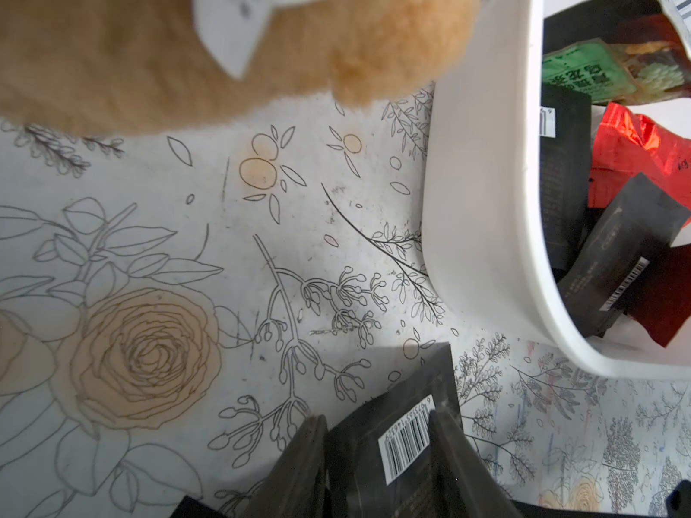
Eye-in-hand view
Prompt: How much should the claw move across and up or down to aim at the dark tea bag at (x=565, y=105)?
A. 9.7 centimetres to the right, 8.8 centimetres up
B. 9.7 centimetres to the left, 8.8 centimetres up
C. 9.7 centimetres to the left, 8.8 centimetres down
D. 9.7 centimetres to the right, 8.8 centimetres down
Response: A.

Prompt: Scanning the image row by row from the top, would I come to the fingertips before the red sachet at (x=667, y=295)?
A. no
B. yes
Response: A.

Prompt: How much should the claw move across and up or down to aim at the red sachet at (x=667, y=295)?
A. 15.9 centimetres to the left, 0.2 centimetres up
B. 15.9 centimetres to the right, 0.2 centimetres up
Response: B.

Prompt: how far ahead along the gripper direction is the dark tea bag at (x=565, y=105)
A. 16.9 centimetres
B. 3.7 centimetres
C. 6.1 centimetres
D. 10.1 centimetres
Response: D.

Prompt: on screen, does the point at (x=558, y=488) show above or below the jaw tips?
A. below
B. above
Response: A.

